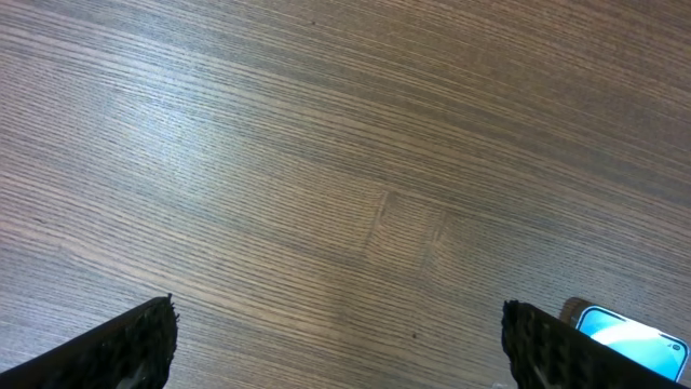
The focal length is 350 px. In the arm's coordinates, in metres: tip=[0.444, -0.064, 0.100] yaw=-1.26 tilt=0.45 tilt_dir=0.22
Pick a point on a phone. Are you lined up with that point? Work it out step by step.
Phone: pixel (634, 339)
Spot straight below the gripper: (335, 252)
Offset right in the image ≈ 0.181 m
Offset up in the image ≈ -0.051 m
Image right, in the arm's axes = (cos(yaw), sin(yaw)) = (cos(-1.26), sin(-1.26)) = (0.306, -0.952)
Image up, in the arm's axes = (-sin(yaw), cos(yaw)) = (0.952, 0.306)
Move = offset right × image right + offset up × image up = 0.181 × (0.306, -0.952) + (-0.051) × (0.952, 0.306) = (0.007, -0.188) m
Target = tip + move = (0.444, -0.064) + (0.007, -0.188) = (0.451, -0.252) m
Distance to move = √(0.007² + (-0.188)²) = 0.188 m
Lined up (within 0.02 m)? 0.188 ≥ 0.02, so no
